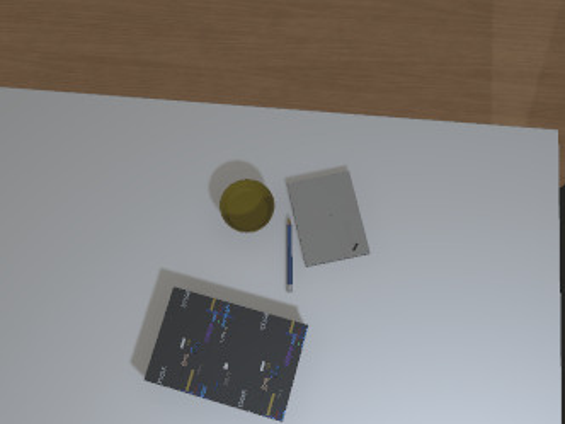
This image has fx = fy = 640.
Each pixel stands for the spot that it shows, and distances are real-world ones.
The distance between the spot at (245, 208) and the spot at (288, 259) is 11.3 centimetres.
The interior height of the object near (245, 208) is 2.9 centimetres.
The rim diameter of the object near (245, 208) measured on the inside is 8.8 centimetres.
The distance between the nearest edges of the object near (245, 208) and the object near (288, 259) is 2.9 centimetres.
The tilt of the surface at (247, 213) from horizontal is 0 deg.
